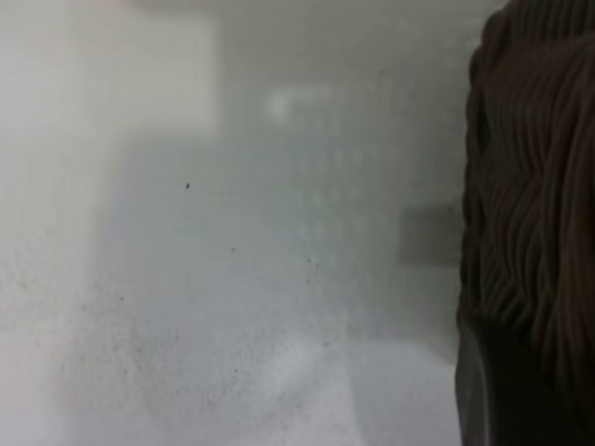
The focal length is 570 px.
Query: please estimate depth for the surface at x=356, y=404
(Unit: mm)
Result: around 219 mm
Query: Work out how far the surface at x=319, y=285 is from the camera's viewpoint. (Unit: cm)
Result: around 20 cm
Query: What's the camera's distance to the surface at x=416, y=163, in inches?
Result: around 8 in
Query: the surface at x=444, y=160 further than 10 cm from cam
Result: yes
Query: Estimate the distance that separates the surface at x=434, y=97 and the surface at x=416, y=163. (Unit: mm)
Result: around 22 mm
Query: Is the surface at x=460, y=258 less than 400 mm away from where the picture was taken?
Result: yes
